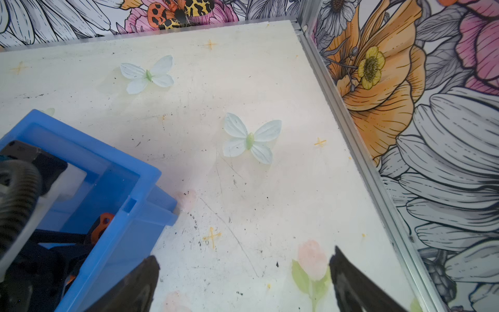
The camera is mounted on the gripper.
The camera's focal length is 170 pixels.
jaw tips to the blue bin at (x=118, y=190) forward along the gripper's pointing direction	6.3in
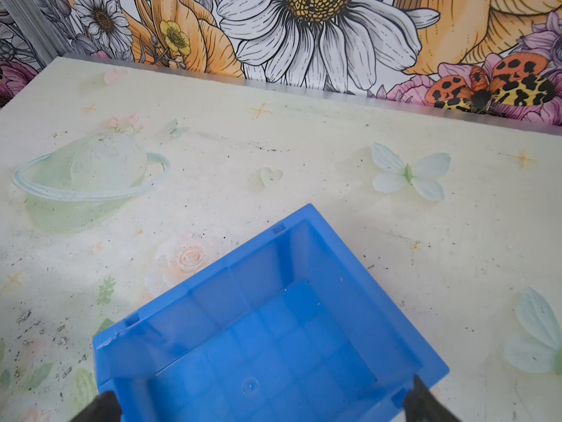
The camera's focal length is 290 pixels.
jaw tips to the blue bin at (x=263, y=366) forward along the gripper's pointing direction	6.0in
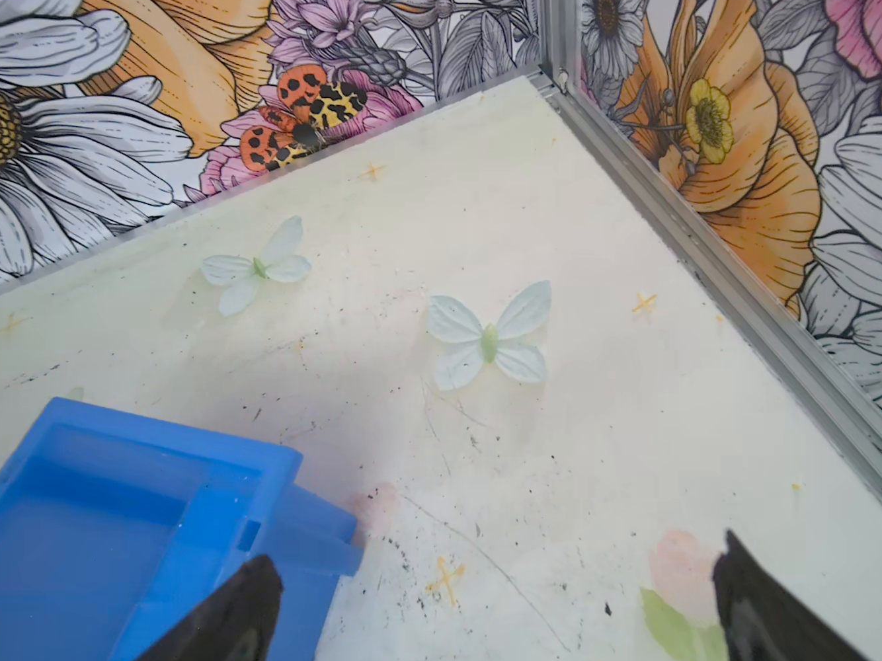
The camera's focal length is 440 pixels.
jaw tips to the blue bin at (x=123, y=512) forward along the gripper's pointing direction	5.5in
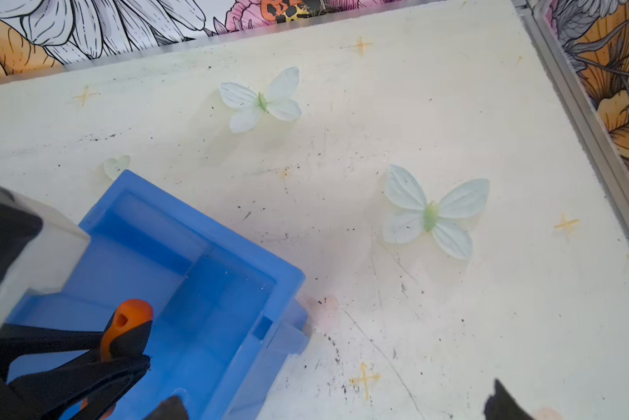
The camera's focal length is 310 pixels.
jaw tips to the blue bin at (x=218, y=289) forward along the gripper's pointing direction	7.2in
